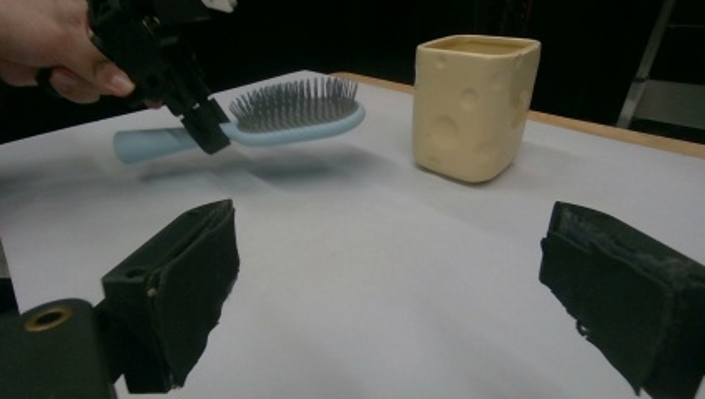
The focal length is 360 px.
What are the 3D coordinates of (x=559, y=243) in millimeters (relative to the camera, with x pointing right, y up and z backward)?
(48, -10, -84)

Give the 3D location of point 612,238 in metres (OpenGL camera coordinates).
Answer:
(0.050, -0.008, -0.069)

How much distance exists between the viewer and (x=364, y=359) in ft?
0.599

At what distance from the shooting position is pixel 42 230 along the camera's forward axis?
0.293 meters

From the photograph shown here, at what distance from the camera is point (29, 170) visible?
1.273 feet

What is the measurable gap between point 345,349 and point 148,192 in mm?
253

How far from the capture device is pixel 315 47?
108.2 cm

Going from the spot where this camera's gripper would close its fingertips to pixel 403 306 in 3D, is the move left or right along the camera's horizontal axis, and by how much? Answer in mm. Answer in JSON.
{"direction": "right", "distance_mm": 21}

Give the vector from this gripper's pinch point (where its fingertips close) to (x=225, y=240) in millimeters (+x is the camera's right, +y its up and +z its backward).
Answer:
(-40, -4, 24)

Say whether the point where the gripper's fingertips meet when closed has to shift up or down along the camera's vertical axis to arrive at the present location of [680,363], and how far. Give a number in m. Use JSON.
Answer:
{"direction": "down", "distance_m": 0.020}

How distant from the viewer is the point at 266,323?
0.671ft

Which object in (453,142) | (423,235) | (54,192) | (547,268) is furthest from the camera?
(54,192)

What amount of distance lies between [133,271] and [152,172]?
352 millimetres

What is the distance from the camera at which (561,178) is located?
1.073 ft

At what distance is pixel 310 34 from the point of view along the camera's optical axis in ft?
3.473

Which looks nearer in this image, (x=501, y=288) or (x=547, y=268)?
(x=547, y=268)

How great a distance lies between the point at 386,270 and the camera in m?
0.236

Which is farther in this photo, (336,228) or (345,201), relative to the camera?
(345,201)

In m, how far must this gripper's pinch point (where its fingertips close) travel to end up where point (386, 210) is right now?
0.184

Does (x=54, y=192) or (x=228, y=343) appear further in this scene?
(x=54, y=192)

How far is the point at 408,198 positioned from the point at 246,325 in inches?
6.53

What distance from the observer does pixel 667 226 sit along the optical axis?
0.855ft

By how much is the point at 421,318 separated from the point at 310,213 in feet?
0.427

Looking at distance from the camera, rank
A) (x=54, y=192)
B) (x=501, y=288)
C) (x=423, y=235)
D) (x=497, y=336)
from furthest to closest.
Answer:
(x=54, y=192) > (x=423, y=235) > (x=501, y=288) > (x=497, y=336)

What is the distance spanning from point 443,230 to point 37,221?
33.5cm

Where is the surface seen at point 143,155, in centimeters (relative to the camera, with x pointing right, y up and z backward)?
(-20.2, 4.2, -34.9)

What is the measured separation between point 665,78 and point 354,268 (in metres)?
1.753
